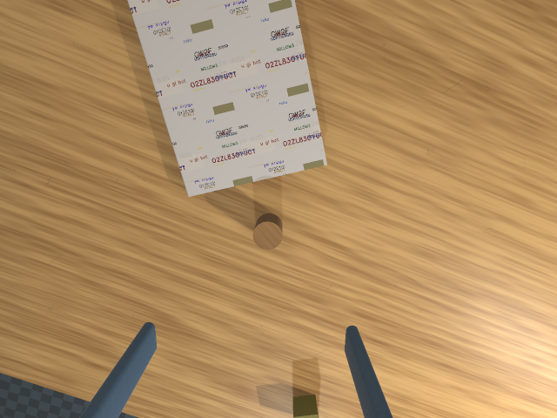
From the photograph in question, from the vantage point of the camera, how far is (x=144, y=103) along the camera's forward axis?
30.0 centimetres

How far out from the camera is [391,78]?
291 mm

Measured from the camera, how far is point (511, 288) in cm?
34.0

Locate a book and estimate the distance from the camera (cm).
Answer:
(231, 88), 28.3 cm

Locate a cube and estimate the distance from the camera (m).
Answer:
(305, 407), 0.364 m

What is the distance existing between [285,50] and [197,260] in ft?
0.717

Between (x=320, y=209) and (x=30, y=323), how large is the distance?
346 millimetres

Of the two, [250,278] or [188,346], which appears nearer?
[250,278]

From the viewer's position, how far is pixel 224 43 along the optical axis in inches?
10.80

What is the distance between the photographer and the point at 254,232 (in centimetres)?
29.8

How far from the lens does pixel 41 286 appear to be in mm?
350

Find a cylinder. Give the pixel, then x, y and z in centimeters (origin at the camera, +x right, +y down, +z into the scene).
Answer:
(268, 232), at (-0.9, 2.1, 29.8)

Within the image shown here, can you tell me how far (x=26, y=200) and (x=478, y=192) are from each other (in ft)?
1.472

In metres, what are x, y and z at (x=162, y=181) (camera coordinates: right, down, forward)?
(-0.114, -0.027, 0.318)

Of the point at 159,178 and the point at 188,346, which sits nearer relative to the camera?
the point at 159,178

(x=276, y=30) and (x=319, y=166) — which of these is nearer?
(x=276, y=30)

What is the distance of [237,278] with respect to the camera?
13.49 inches

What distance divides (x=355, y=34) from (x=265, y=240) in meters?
0.199

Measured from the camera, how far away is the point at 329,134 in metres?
0.304

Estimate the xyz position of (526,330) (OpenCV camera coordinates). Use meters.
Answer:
(0.271, 0.132, 0.352)
